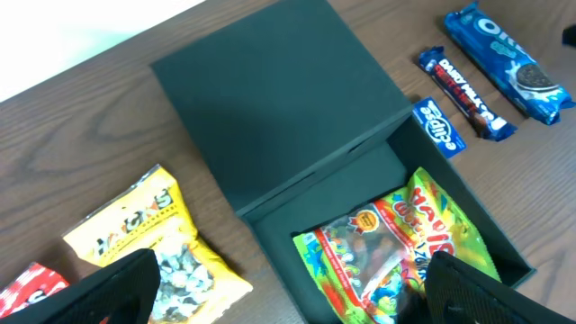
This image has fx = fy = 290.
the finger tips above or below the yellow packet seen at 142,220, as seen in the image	below
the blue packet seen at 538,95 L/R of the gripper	right
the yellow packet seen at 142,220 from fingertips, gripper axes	left 14 cm, down 10 cm, forward 16 cm
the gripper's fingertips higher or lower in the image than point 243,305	higher
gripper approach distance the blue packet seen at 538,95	28 cm
